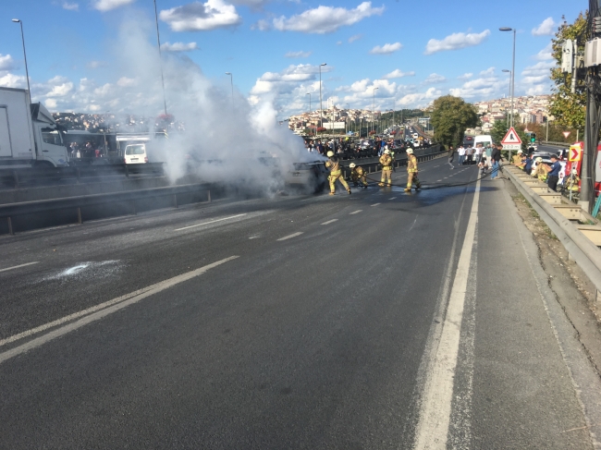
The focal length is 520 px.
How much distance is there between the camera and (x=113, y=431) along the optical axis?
341 cm

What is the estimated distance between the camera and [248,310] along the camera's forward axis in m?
5.96

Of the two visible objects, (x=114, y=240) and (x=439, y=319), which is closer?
(x=439, y=319)

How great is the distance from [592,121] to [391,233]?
21.5ft

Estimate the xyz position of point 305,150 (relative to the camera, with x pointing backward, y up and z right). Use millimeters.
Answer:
(-23094, 3298, 224)

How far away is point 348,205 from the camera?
1725 centimetres

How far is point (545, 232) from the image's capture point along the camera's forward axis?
11898 millimetres

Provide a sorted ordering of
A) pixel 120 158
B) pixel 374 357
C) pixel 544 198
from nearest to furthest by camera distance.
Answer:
pixel 374 357
pixel 544 198
pixel 120 158

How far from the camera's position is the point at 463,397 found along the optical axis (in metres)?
3.87

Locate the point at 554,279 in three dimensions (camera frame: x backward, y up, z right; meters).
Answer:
(-7.46, -0.78, 3.61)

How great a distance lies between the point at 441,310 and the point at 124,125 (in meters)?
31.2

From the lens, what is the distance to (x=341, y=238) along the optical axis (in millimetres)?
10797

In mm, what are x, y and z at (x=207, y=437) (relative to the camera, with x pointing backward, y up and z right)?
(-3334, -1352, -591)

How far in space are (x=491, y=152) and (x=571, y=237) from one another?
27879mm

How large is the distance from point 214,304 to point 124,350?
5.03 feet

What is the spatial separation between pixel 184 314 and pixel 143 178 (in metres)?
16.4

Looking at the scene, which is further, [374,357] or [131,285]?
[131,285]

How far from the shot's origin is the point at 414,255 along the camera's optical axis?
898 centimetres

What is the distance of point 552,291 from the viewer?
6.79 metres

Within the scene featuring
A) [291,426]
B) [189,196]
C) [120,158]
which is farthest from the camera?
[120,158]

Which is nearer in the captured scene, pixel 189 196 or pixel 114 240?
pixel 114 240

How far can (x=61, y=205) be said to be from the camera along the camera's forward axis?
14062 millimetres

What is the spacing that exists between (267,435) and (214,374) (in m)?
1.02
